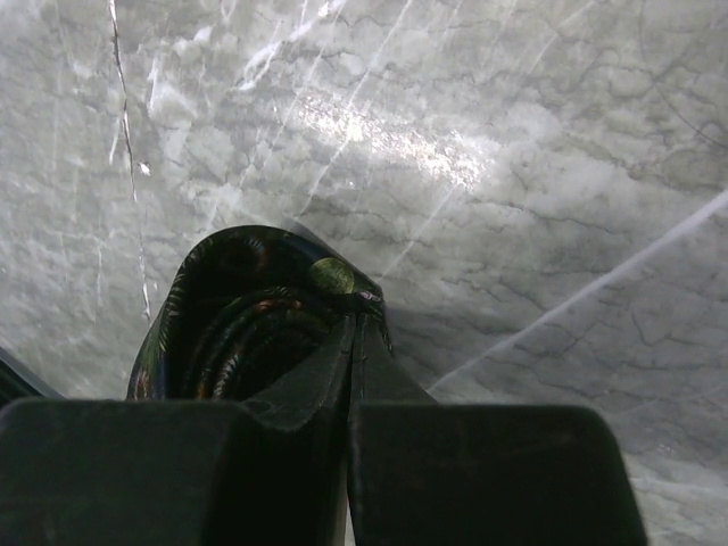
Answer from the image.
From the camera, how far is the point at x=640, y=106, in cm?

Its depth is about 9.1 cm.

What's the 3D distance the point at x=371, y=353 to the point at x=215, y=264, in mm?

It comes to 69 mm.

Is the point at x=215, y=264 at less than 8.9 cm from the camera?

nope

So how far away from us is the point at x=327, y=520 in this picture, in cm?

Depth: 7.2 cm.

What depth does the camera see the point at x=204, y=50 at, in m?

About 0.139 m from the camera.

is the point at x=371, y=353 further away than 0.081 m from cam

yep

